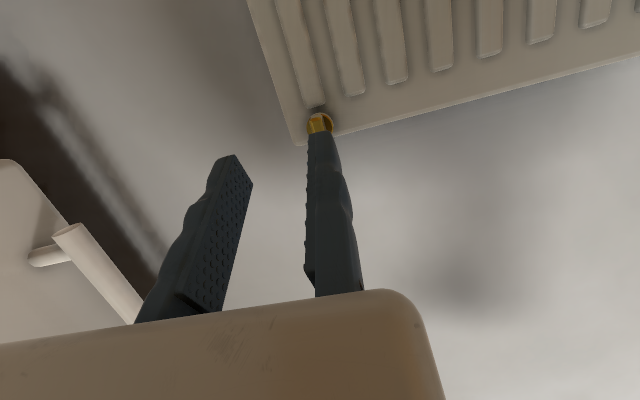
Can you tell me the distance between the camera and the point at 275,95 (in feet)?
0.996

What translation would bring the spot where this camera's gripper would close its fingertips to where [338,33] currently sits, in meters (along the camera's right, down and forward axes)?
(0.017, -0.098, 0.058)

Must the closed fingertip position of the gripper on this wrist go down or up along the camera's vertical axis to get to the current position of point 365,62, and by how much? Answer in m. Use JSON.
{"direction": "up", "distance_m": 0.082}

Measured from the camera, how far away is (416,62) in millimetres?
201

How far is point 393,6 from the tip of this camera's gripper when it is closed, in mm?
133

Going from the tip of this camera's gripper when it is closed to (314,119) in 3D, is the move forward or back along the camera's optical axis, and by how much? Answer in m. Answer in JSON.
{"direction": "forward", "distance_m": 0.060}

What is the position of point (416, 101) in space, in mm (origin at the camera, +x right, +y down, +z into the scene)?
(79, -80, 214)

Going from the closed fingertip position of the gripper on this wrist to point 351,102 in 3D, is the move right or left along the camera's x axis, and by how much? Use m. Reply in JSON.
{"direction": "right", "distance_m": 0.029}

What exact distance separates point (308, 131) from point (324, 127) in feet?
0.061

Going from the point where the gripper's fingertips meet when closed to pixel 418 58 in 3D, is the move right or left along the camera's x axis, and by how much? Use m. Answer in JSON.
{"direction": "right", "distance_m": 0.078}

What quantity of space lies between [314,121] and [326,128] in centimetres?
2.0

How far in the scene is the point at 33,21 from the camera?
0.285 metres

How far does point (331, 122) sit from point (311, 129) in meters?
0.021

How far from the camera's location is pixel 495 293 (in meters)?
0.417

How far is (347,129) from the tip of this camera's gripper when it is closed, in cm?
10.4

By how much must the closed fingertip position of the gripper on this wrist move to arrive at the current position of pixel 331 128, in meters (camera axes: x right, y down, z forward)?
(0.013, -0.033, 0.078)

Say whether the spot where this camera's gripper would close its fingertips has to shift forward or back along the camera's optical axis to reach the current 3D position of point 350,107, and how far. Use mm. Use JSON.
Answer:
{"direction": "forward", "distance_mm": 85}

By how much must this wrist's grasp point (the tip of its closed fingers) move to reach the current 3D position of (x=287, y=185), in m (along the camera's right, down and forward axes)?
(-0.040, 0.005, 0.220)

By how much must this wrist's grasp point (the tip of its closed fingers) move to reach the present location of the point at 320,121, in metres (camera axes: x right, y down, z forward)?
(0.004, -0.034, 0.061)

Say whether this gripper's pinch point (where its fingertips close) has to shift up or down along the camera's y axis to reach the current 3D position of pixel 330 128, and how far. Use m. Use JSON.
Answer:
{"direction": "up", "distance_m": 0.033}
